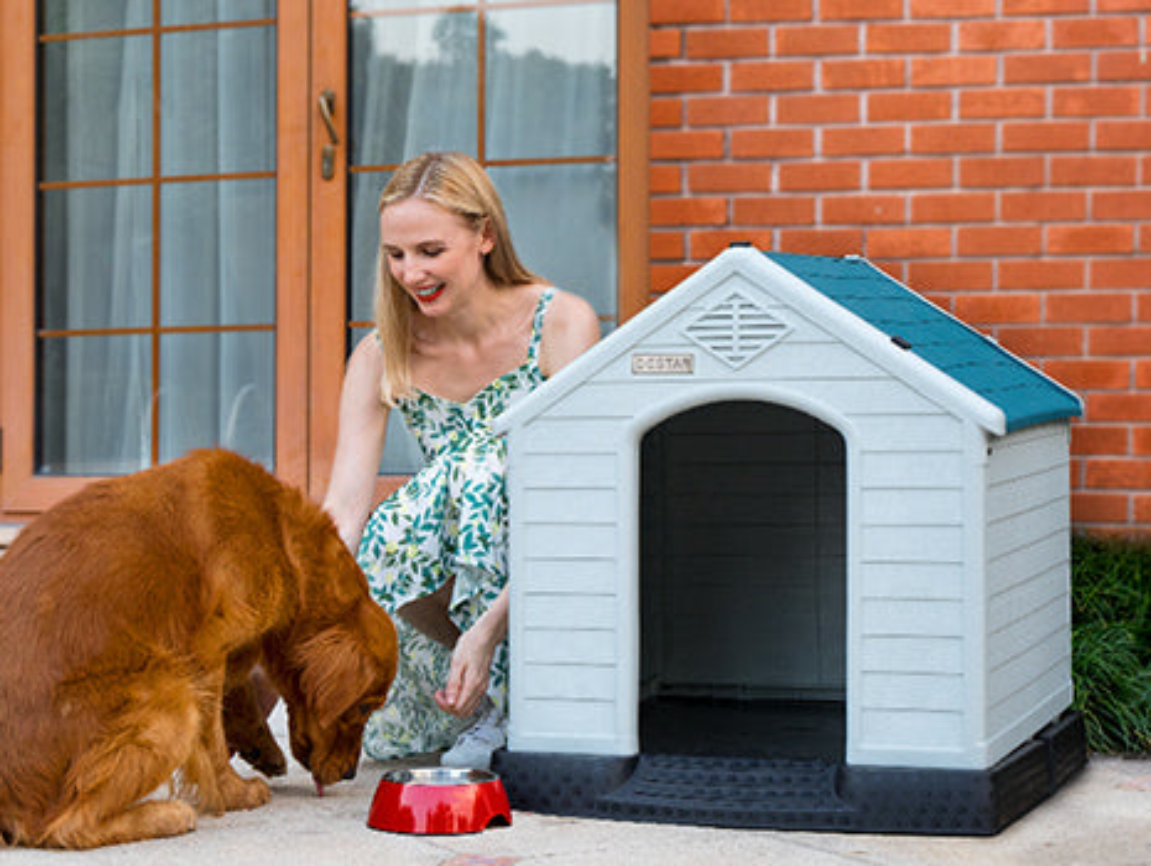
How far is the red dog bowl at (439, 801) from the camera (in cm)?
289.1
